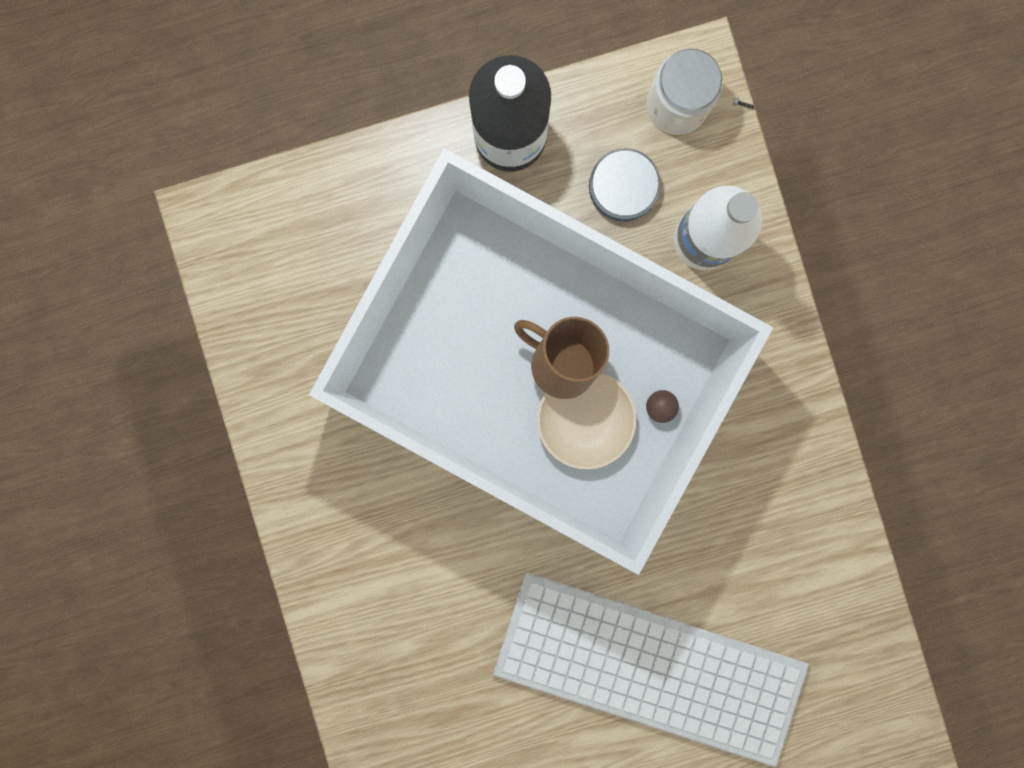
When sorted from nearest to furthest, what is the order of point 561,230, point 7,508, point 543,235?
1. point 561,230
2. point 543,235
3. point 7,508

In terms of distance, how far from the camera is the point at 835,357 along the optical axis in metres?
2.729

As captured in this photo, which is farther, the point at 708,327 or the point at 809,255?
the point at 809,255

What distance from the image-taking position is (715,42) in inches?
71.05

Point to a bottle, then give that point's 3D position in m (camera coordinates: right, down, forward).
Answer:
[718, 228], at (0.219, -0.165, 1.575)

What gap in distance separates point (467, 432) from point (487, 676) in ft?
0.973

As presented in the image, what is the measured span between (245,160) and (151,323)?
1.137 ft

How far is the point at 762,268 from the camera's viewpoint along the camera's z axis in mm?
1802

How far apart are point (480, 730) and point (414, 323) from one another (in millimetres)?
499

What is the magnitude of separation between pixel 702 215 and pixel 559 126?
0.939 ft

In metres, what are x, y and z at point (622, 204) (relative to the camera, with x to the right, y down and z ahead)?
(0.132, -0.214, 1.767)

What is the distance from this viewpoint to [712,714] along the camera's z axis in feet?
5.835

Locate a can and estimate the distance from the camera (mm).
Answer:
(624, 184), 1768 mm

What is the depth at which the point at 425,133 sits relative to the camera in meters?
1.803

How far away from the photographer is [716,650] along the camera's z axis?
5.838 ft

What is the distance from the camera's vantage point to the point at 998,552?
8.941 feet

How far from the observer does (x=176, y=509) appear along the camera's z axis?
272.6cm

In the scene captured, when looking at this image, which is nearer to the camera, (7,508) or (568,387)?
(568,387)

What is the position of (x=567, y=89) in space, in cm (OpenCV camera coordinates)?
(6.8, -35.8, 180.4)
